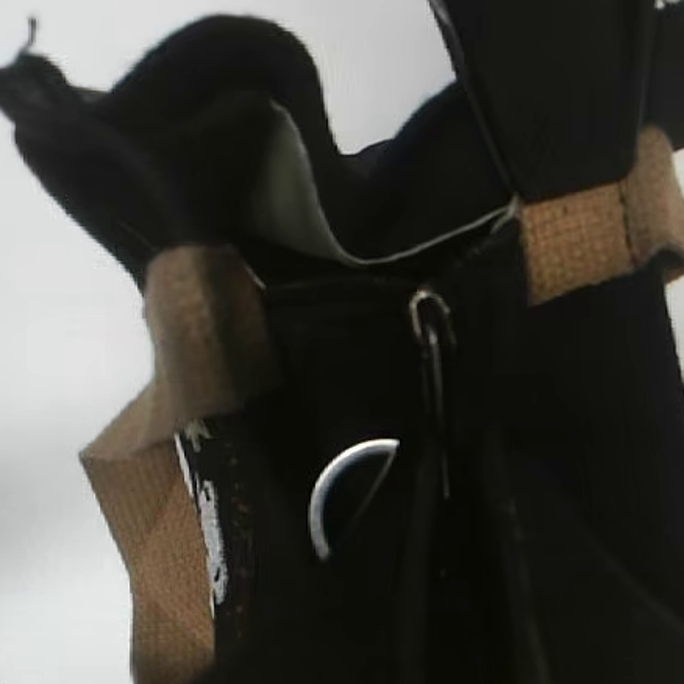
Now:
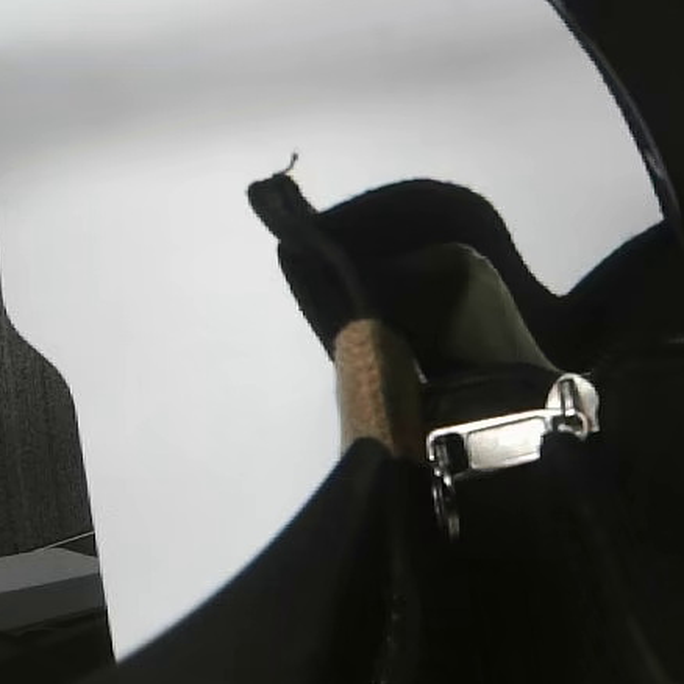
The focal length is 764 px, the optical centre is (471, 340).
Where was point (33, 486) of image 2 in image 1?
out of view
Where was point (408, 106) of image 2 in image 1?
out of view
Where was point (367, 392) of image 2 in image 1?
moved
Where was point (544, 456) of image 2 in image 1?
moved
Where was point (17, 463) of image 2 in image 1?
out of view
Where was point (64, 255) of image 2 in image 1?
out of view
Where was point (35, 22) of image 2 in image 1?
out of view
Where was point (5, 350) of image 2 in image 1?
out of view
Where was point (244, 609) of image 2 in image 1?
on the gripper
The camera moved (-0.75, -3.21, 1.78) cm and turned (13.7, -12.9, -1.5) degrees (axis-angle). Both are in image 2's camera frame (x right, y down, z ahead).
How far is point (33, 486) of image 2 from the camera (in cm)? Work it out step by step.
In image 1: out of view, so can't triangulate
Estimated depth ≈ 127.9 cm
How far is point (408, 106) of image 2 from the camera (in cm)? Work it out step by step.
In image 1: out of view, so can't triangulate
Estimated depth ≈ 39.3 cm
